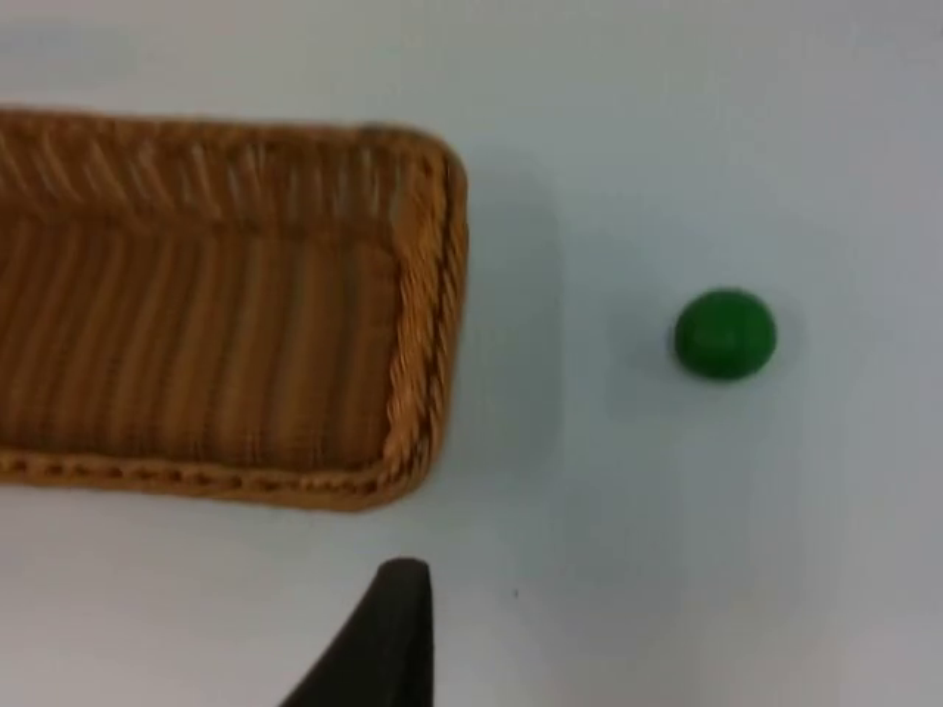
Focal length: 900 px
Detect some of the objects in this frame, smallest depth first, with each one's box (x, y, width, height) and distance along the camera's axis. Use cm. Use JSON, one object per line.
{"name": "green ball", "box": [673, 289, 104, 91], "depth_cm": 38.9}
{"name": "brown wicker basket", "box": [0, 109, 467, 401], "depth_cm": 42.9}

